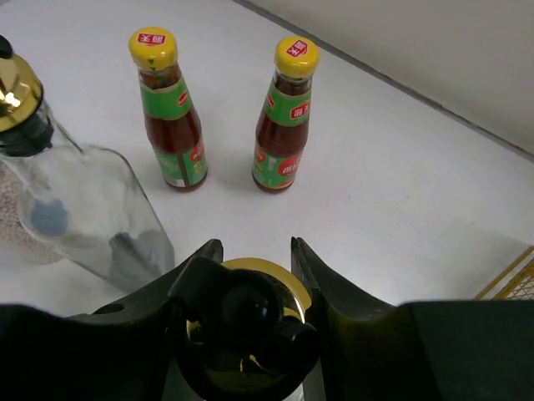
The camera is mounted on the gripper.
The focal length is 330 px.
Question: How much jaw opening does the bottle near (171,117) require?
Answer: Approx. 1.6 inches.

